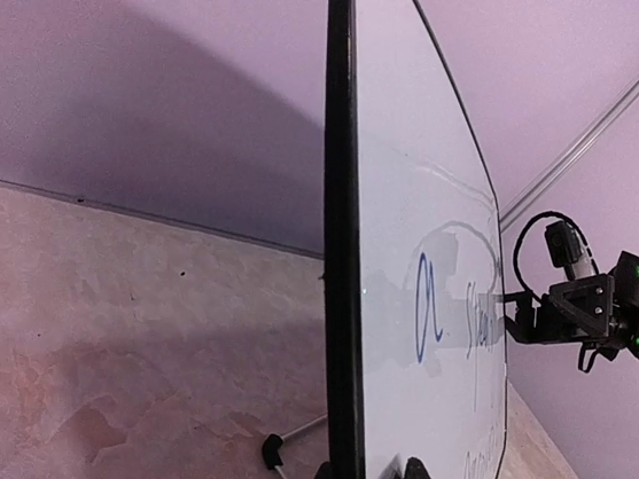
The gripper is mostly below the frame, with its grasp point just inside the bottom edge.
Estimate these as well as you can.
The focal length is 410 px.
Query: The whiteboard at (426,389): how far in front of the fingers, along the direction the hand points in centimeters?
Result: Approximately 2.6 centimetres
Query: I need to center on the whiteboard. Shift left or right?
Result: Right
